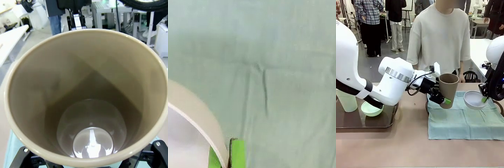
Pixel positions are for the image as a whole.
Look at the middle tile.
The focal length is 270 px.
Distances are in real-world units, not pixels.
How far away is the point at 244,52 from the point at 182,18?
0.198 feet

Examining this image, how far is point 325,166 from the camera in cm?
24.9

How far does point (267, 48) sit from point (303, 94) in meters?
0.052

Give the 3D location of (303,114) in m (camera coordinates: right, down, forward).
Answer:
(0.047, 0.028, 0.241)

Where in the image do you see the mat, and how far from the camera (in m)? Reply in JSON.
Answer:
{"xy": [228, 10], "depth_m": 0.212}

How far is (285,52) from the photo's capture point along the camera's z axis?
0.222 metres

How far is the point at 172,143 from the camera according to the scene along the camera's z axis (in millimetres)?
172

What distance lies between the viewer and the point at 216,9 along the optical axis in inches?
8.37

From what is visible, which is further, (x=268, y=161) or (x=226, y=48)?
(x=268, y=161)

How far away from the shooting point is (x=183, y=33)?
222mm

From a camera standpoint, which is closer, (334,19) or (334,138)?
(334,19)

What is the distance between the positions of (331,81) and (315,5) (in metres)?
0.067

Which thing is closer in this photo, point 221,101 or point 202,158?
point 202,158

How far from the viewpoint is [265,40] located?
219 millimetres

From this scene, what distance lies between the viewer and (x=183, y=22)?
8.60 inches

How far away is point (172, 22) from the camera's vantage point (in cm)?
21.9

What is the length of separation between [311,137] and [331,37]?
0.095 metres

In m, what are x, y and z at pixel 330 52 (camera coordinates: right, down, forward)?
(0.067, -0.026, 0.220)
